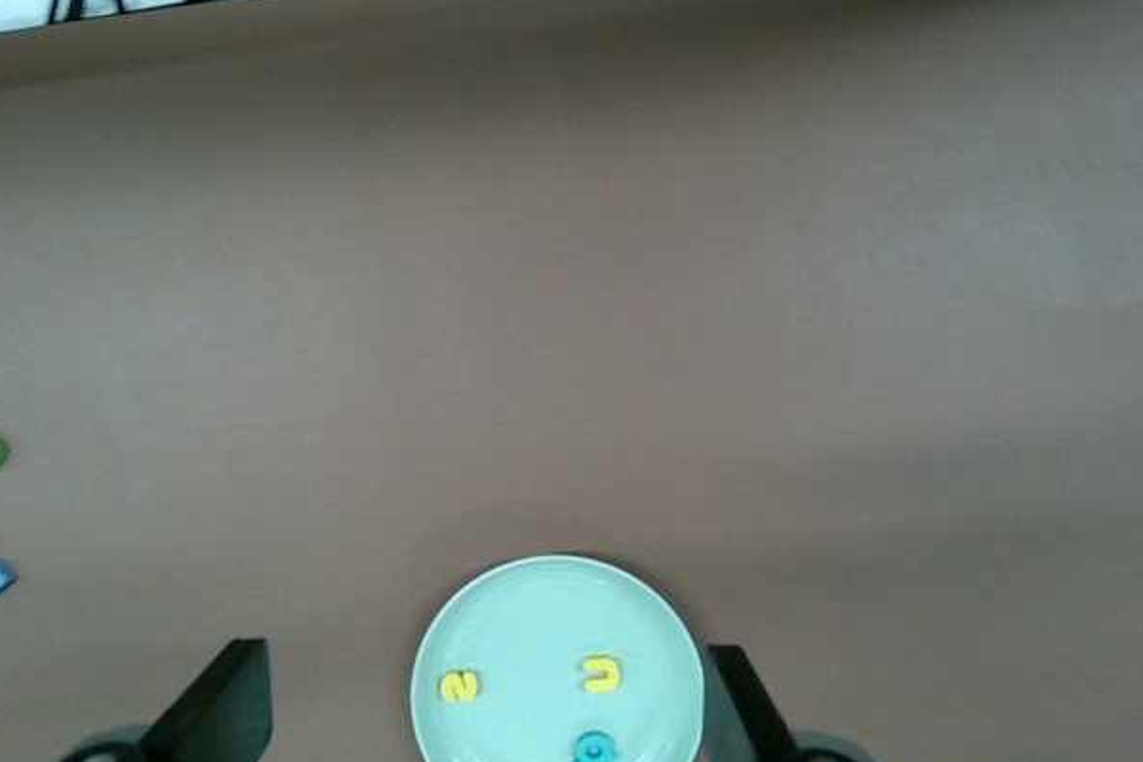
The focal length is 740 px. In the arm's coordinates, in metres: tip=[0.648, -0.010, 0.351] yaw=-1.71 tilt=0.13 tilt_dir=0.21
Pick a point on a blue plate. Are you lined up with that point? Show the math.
Blue plate: at (557, 684)
Spot straight below the gripper: (545, 481)
Gap right in the picture: about 0.006 m
Gap up in the picture: about -0.142 m
Picture right, in the arm's axes = (cos(yaw), sin(yaw)) = (cos(-1.71), sin(-1.71)) = (-0.139, -0.990)
Picture up, in the arm's axes = (-sin(yaw), cos(yaw)) = (0.990, -0.139)
Move = gap right * picture right + gap up * picture up = 0.006 * (-0.139, -0.990) + (-0.142) * (0.990, -0.139) = (-0.141, 0.014) m
Goal = tip + move = (0.648, -0.010) + (-0.141, 0.014) = (0.507, 0.004) m
Distance to move = sqrt((-0.141)^2 + 0.014^2) = 0.142 m
Lined up (within 0.02 m)? 0.142 >= 0.02, so no
